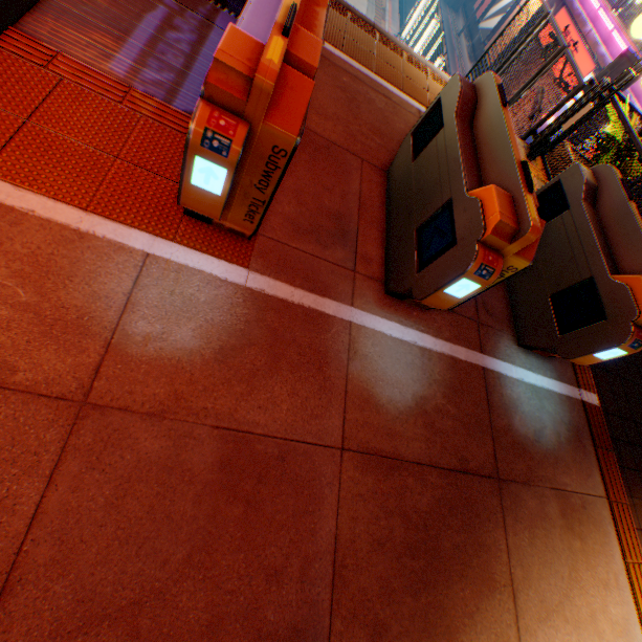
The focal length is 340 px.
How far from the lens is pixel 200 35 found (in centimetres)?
325

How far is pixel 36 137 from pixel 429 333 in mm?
3224

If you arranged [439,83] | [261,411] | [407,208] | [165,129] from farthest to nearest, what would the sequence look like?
1. [439,83]
2. [407,208]
3. [165,129]
4. [261,411]

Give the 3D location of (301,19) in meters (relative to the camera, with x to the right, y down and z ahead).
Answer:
(-0.12, -1.80, 2.03)

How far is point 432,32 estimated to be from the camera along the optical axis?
11.7 metres

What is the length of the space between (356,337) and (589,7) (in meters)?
27.1

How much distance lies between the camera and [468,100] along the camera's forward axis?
2.92m

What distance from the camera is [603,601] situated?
9.00ft

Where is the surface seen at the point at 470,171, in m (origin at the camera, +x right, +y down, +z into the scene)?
(1.15, -1.15, 2.57)

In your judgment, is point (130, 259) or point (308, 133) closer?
point (130, 259)

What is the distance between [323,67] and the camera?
4070 mm

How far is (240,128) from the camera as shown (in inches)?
62.9

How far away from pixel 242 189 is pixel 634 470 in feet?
16.2

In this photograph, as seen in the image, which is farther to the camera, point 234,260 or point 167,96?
point 167,96

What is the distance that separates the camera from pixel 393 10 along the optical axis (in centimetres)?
2331

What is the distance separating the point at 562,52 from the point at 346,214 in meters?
6.15

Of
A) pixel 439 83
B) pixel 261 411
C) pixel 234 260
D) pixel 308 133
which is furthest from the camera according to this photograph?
pixel 439 83

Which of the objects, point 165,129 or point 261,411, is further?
point 165,129

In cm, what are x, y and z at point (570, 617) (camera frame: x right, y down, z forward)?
(191, 227, 253)

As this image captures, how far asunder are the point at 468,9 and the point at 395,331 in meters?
40.6

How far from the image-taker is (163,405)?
1878mm

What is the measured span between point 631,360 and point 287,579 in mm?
5466

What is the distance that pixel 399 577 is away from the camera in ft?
6.82
